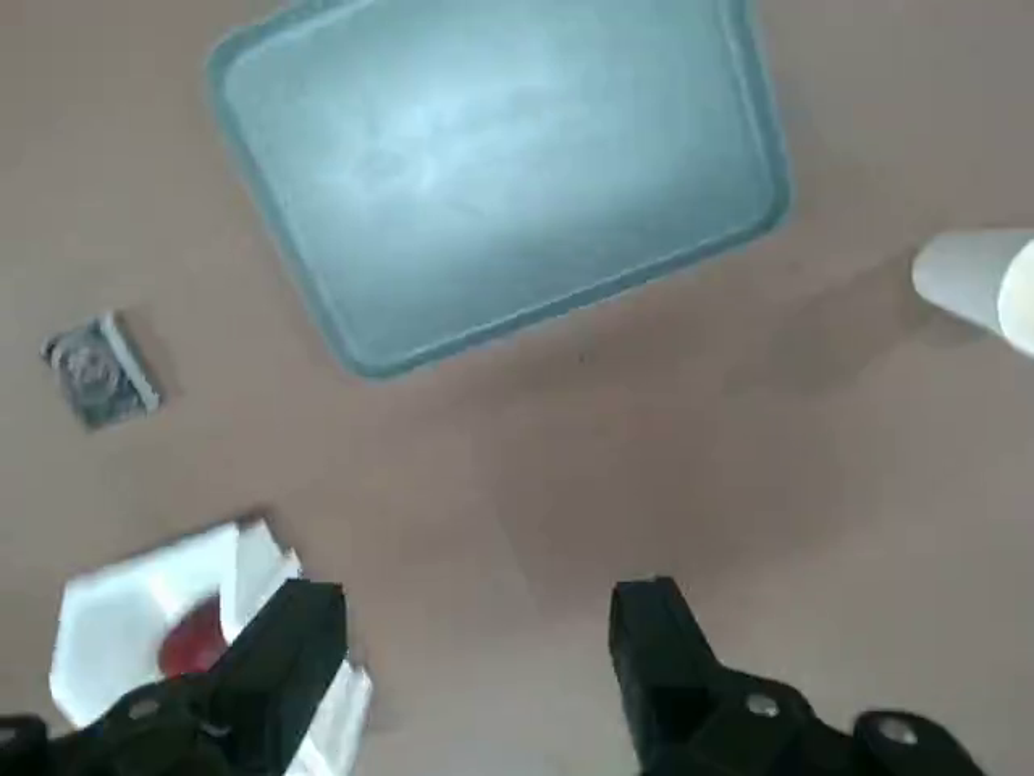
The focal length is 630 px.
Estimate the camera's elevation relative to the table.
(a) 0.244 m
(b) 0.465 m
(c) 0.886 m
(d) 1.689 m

b

